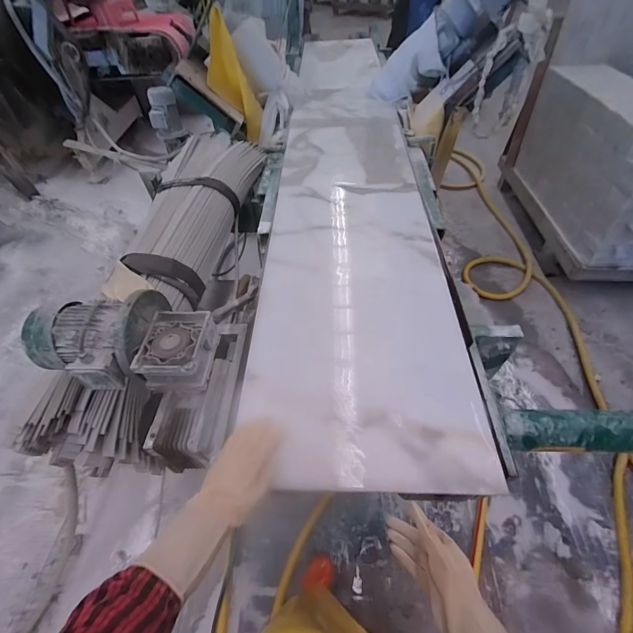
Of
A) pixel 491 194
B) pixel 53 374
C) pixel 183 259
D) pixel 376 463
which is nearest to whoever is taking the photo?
pixel 376 463

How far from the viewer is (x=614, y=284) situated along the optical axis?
165.8 centimetres

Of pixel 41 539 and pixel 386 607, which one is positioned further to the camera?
pixel 41 539

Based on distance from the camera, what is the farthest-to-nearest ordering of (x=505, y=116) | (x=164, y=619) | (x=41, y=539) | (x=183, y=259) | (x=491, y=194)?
(x=491, y=194) > (x=505, y=116) > (x=41, y=539) > (x=183, y=259) > (x=164, y=619)

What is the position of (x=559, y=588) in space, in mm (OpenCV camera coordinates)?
(773, 863, 1037)

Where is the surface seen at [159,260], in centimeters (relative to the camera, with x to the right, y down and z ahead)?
(-46.3, -16.6, 96.5)

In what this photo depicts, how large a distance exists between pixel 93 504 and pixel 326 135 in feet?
5.430

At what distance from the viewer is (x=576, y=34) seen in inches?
66.89

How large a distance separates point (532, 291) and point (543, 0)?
121.0 cm

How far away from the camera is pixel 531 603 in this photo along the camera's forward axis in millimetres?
1034

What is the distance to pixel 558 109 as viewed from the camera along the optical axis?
1.704 m

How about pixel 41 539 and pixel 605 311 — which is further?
pixel 605 311

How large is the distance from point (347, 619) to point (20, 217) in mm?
2822

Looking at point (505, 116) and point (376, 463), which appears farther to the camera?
point (505, 116)

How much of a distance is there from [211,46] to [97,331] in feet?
4.090

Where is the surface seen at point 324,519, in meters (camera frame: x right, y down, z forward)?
(0.029, 0.716, 1.152)

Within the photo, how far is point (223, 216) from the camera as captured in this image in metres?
1.153

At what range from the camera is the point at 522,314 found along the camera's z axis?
1634mm

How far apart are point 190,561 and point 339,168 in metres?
1.122

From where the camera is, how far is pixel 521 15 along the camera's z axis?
3.803 feet

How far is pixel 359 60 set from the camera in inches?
71.67

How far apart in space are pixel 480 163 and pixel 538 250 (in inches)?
33.26

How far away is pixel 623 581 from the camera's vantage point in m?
1.004
